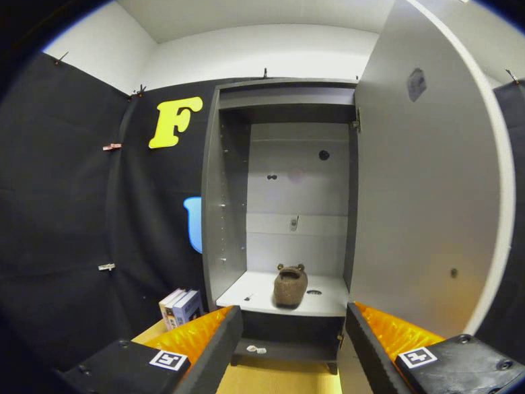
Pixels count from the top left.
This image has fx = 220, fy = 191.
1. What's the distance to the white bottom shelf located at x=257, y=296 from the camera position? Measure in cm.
54.9
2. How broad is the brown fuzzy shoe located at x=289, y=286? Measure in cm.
8.4
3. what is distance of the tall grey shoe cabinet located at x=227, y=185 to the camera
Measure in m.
0.578
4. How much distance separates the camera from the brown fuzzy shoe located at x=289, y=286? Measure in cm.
50.1
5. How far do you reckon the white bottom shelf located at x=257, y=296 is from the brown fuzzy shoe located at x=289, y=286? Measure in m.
0.115
